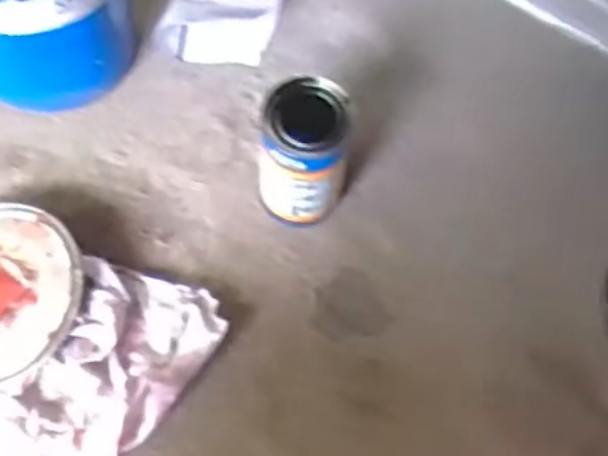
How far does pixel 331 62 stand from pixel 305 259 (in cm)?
20.6

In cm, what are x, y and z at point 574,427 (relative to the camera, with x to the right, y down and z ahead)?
(21.9, 16.2, 64.6)

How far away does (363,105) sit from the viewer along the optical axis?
76.2 cm

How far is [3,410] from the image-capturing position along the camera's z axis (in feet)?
1.99

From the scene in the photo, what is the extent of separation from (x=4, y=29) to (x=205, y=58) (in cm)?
21.3

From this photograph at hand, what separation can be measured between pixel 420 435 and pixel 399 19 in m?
0.41

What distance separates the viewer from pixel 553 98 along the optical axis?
732 mm

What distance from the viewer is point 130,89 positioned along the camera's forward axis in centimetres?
74.0

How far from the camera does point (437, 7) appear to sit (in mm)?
799

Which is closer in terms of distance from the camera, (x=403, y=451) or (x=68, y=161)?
(x=403, y=451)

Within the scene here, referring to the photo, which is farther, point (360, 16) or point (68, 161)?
point (360, 16)

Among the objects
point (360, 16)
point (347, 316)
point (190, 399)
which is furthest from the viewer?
point (360, 16)

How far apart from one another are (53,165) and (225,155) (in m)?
0.16

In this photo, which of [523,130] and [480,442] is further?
[523,130]

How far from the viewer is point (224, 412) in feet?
1.97

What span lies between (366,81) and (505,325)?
0.27 m

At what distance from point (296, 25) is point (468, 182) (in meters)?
0.23

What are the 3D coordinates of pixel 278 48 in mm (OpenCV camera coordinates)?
(-25, -176, 764)

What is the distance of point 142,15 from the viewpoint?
2.545 ft

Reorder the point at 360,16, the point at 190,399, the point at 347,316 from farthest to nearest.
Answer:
1. the point at 360,16
2. the point at 347,316
3. the point at 190,399

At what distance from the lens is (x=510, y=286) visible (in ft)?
2.23

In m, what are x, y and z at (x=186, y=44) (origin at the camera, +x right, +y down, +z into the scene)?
(-0.116, -0.181, 0.766)

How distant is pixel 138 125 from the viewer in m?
0.72
